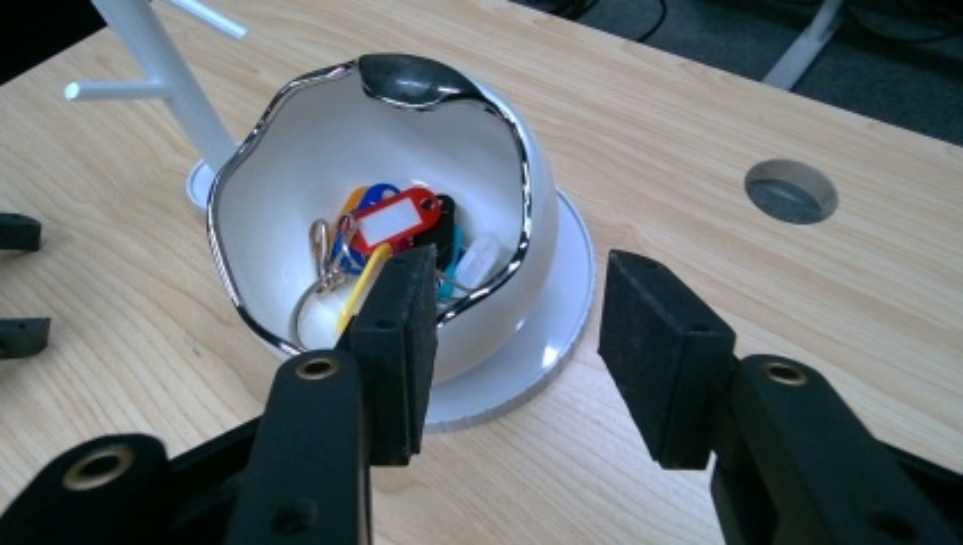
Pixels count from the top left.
width of the red tag at (x=396, y=219)? Give it in centimeters. No need to be exact. Use a full sentence. The true width of the red tag at (x=396, y=219) is 2 cm.
What's the physical length of the red tag at (x=396, y=219)? Give it in centimeters. No need to be exact. Use a full sentence. A ruler laid along the red tag at (x=396, y=219) would read about 4 cm.
Quick check: how far is the red tag at (x=396, y=219) from the bowl at (x=382, y=119)? Give it in centimeters. No need to be exact. Use a full sentence. The segment joining the red tag at (x=396, y=219) and the bowl at (x=382, y=119) has a length of 5 cm.
